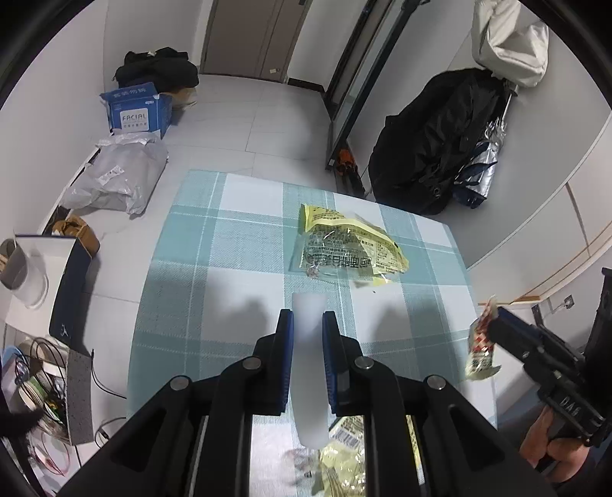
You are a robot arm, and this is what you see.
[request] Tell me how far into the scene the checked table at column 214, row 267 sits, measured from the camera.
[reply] 210 millimetres
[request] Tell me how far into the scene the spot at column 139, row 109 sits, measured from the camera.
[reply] 685 millimetres
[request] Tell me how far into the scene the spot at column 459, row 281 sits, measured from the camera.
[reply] 313 millimetres
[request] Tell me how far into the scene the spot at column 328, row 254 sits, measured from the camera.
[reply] 237 millimetres
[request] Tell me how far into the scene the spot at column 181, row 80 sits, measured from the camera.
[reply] 732 millimetres
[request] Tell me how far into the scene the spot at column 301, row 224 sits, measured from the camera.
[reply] 271 millimetres
